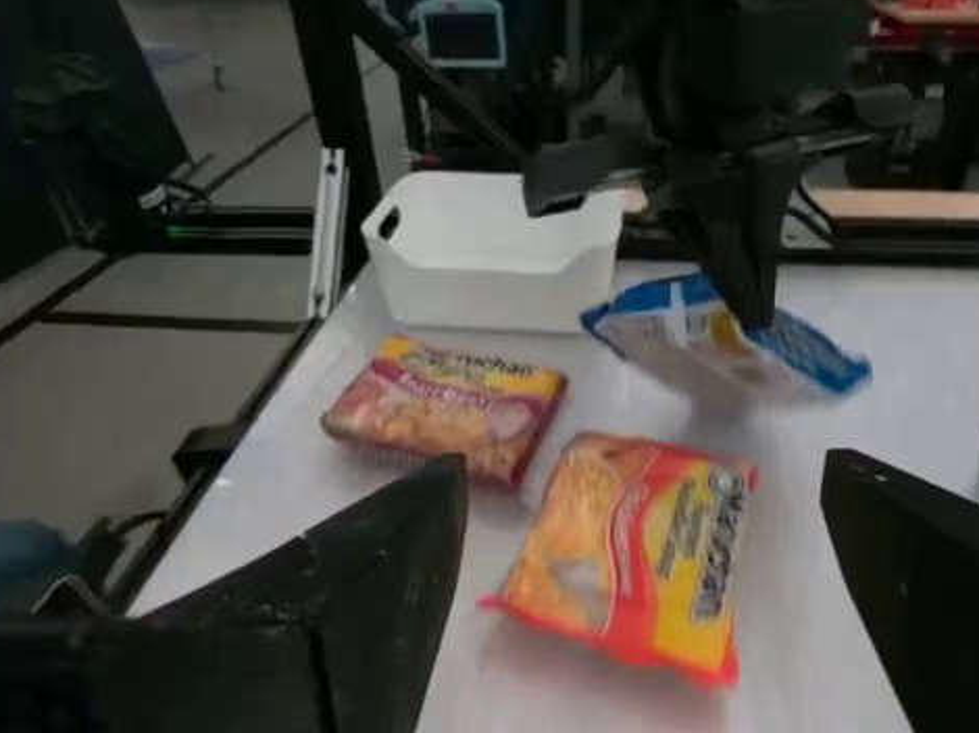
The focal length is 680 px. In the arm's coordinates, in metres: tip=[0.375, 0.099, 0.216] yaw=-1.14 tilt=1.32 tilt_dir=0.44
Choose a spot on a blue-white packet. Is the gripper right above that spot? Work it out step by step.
Blue-white packet: at (728, 340)
Spot straight below the gripper: below the image
Gap right in the image ≈ 0.060 m
Gap up in the image ≈ 0.215 m
Image right, in the arm's axes = (cos(yaw), sin(yaw)) = (cos(-1.14), sin(-1.14)) = (0.418, -0.909)
Image up, in the arm's axes = (-sin(yaw), cos(yaw)) = (0.909, 0.418)
Move = gap right × image right + gap up × image up = 0.060 × (0.418, -0.909) + 0.215 × (0.909, 0.418) = (0.221, 0.035) m
Goal = tip + move = (0.375, 0.099) + (0.221, 0.035) = (0.596, 0.134) m
Length of the move = √(0.221² + 0.035²) = 0.224 m
Lined up (within 0.02 m)? 0.224 ≥ 0.02, so no
